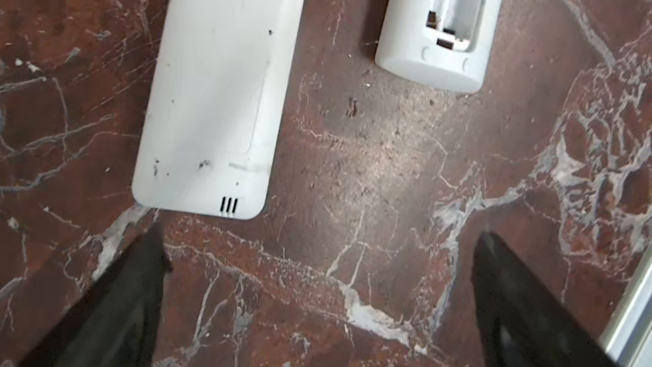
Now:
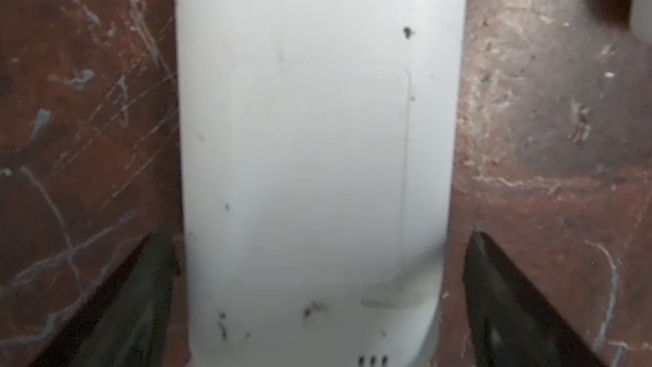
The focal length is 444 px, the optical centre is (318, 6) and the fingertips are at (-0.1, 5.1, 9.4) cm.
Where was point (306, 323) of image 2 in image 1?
[199, 172]
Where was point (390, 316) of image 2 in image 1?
[241, 175]
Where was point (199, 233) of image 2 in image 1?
[154, 115]
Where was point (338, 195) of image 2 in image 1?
[227, 105]
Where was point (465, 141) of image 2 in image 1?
[295, 106]
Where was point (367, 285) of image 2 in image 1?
[233, 154]
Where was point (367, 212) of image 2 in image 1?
[239, 116]
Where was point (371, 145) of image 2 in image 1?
[247, 82]
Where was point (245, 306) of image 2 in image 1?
[170, 156]
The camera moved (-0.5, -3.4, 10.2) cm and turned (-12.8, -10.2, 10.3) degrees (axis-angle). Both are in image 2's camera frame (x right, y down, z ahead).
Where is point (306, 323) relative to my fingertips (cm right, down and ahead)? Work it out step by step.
Match in image 1: (199, 172)
Lens distortion: small
Corrected for the turn = (199, 172) rotated by (12.8, 10.2, -10.3) degrees = (305, 74)
Shift in y = 74 − 323 = -249 px
Pixels from centre = 74 − 6 = 68 px
Depth = (focal length × move down − pixels from centre × move ahead) ÷ shift = (444 × (-3.4) − 68 × 10.2) ÷ (-249) = (-1509.6 − 693.6) ÷ (-249) = -2203.2 ÷ (-249) = 8.8 cm
Right of the camera ≈ -0.3 cm
Down from the camera ≈ 5.9 cm
From the fingertips = (right, down, depth) − fingertips = (-0.3, 5.9, 8.8) − (-0.1, 5.1, 9.4) = (-0.2, 0.8, -0.6) cm
If I closed now, would that point be between the fingertips? yes
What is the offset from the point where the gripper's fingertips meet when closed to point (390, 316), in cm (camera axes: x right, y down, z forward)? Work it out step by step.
Match in image 1: (241, 175)
Lens distortion: small
Corrected for the turn = (241, 175) rotated by (12.8, 10.2, -10.3) degrees = (343, 71)
Shift in y = 71 − 316 = -245 px
Pixels from centre = 71 − 6 = 65 px
Depth = (focal length × move down − pixels from centre × move ahead) ÷ shift = (444 × (-3.4) − 65 × 10.2) ÷ (-245) = (-1509.6 − 663) ÷ (-245) = -2172.6 ÷ (-245) = 8.9 cm
Right of the camera ≈ 1.4 cm
Down from the camera ≈ 5.8 cm
From the fingertips = (right, down, depth) − fingertips = (1.4, 5.8, 8.9) − (-0.1, 5.1, 9.4) = (1.5, 0.7, -0.5) cm
If I closed now, would that point be between the fingertips? yes
